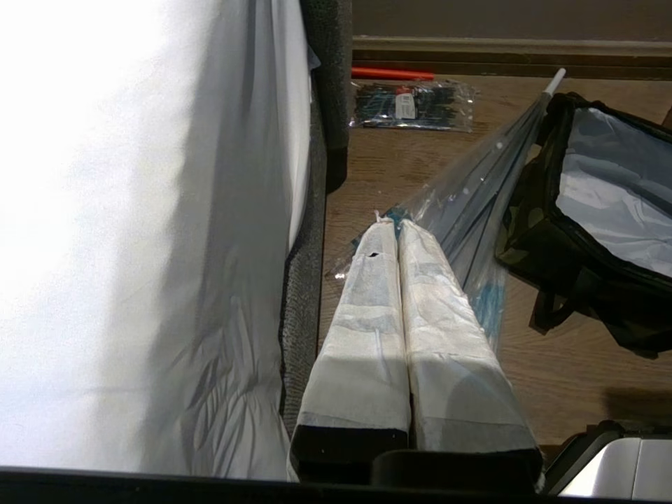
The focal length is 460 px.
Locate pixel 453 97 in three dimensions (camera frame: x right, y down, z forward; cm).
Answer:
(21.5, -27.9, 82.3)

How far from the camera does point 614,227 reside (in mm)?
725

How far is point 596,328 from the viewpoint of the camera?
678 mm

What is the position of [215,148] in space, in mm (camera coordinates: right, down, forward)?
(-52, -45, 202)

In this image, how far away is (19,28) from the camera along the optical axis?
0.184 meters

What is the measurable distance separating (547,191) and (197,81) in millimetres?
512

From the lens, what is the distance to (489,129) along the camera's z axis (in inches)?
31.62

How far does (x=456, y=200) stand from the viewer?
0.721 meters

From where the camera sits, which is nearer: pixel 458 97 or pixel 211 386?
pixel 211 386

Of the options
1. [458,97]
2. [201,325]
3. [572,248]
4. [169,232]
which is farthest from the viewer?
[458,97]

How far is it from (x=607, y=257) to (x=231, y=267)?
0.496m

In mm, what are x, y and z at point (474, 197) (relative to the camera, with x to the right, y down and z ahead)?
(222, -86, 719)

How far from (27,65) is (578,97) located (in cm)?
68.7

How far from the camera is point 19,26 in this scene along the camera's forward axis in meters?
0.184

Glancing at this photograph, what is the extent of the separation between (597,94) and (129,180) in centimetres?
88.6

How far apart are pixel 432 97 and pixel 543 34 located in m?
0.204

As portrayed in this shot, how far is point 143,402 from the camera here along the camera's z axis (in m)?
0.167

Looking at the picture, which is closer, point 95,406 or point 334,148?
point 95,406

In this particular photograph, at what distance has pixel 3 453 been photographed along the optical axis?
148mm

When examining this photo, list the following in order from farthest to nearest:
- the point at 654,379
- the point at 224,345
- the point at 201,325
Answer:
the point at 654,379 > the point at 224,345 > the point at 201,325

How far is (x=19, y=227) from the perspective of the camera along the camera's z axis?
16.6 cm

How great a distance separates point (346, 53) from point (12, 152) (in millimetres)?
434

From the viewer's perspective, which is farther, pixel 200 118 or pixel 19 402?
pixel 200 118
